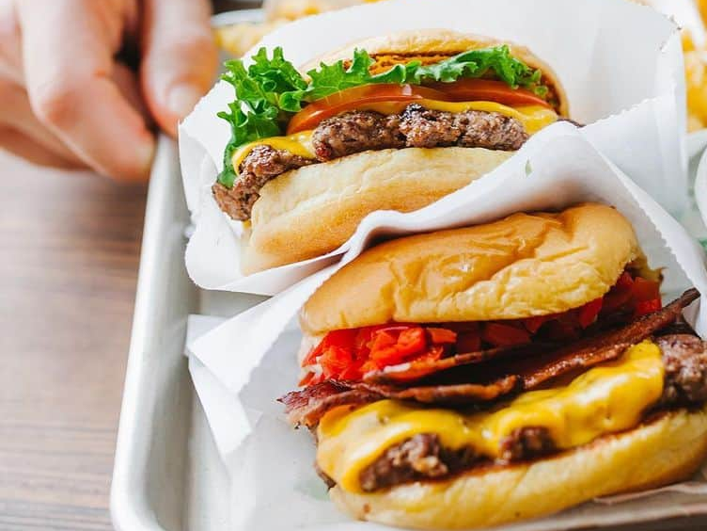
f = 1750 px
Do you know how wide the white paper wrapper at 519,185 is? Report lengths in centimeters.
14.7 centimetres
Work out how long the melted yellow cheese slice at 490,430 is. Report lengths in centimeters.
9.0 centimetres
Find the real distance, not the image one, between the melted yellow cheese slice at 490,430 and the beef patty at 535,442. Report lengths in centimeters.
1.4 centimetres
